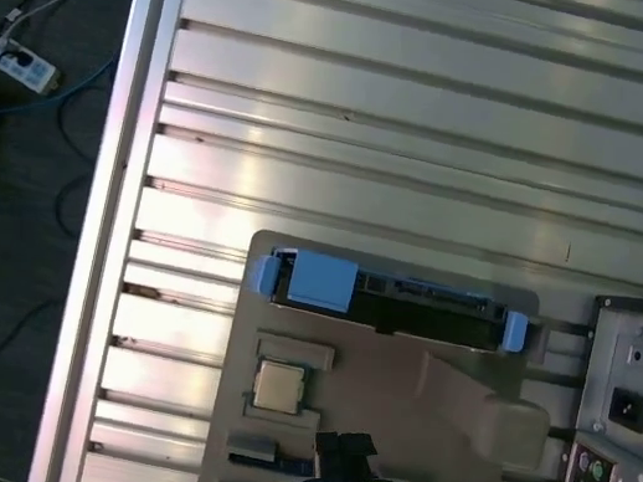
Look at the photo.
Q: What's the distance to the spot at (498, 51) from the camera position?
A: I'd estimate 14.9 inches.
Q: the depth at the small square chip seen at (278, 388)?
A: About 13.3 inches from the camera.
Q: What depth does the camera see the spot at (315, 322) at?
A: Estimated at 13.8 inches.
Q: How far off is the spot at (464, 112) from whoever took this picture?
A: Approximately 14.8 inches.
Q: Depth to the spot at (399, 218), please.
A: The depth is 14.5 inches.
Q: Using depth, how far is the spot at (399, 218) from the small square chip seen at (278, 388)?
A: Around 5.9 inches, point to point.
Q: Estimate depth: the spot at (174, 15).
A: That's 14.4 inches.
